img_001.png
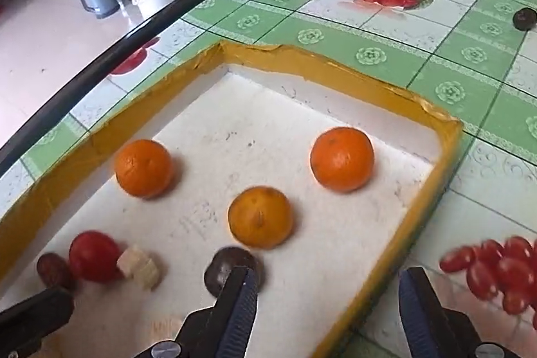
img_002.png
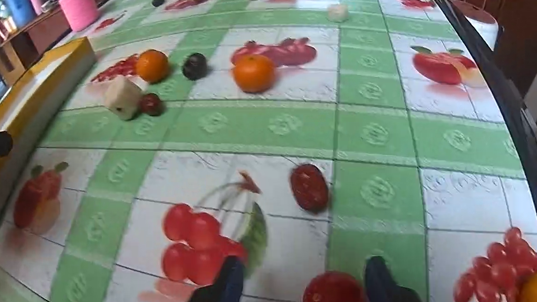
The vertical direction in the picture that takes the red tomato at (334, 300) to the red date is up.
